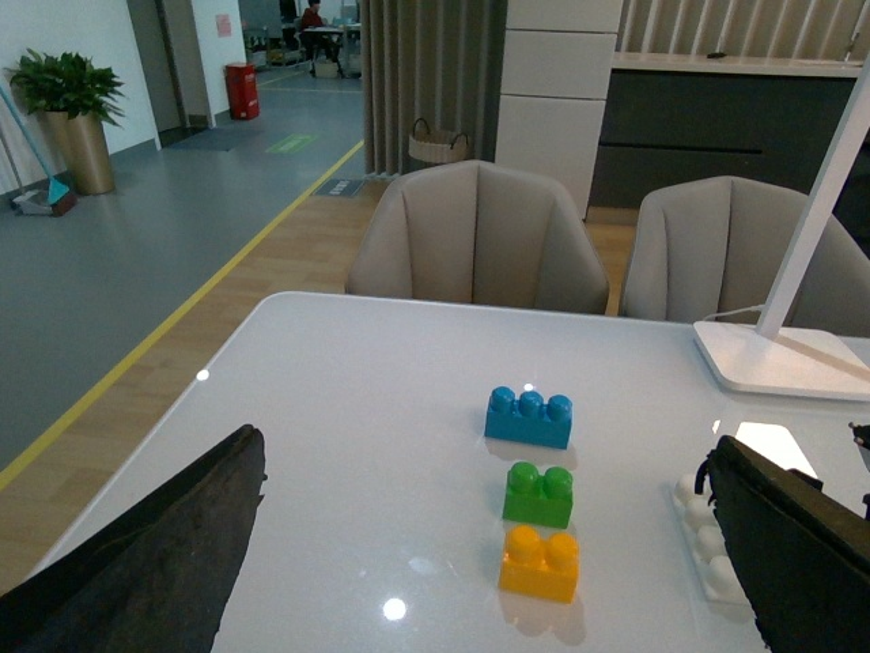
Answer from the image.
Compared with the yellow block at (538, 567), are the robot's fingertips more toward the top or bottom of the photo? top
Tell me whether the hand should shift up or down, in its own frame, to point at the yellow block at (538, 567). down
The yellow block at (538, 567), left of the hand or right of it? right
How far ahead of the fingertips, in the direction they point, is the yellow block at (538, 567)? 0.207m
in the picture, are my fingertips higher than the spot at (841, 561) yes
